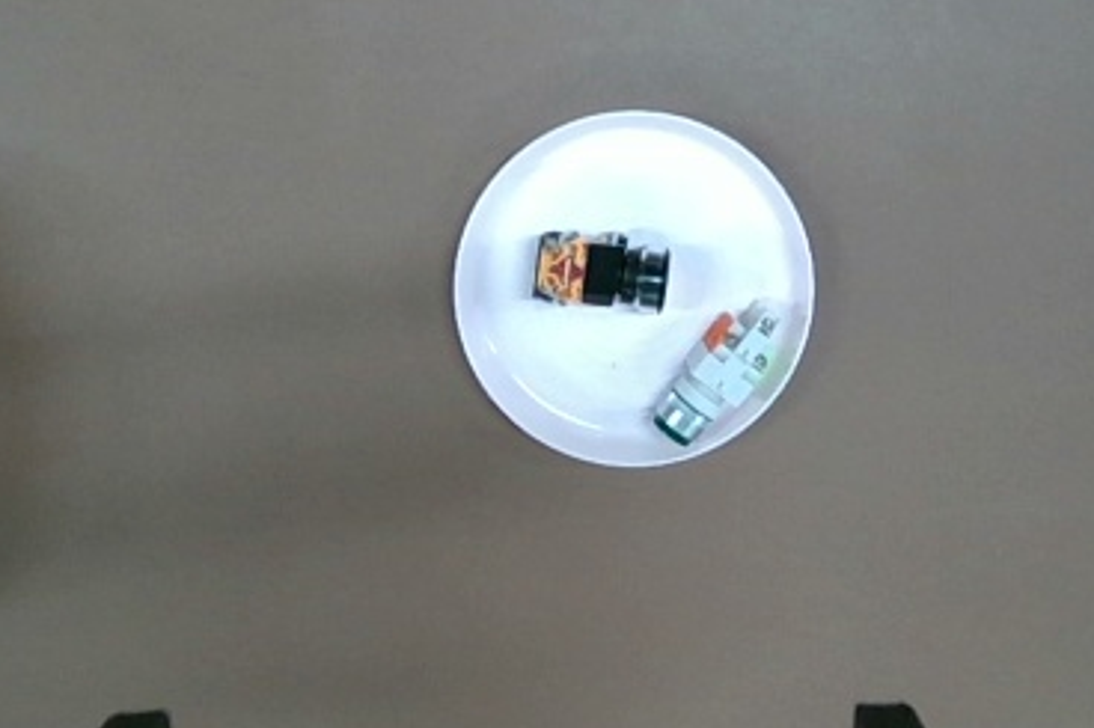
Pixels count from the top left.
the white plate at (578, 372)_width (cm): 18.5
camera range to the white plate at (578, 372) (cm): 61.4
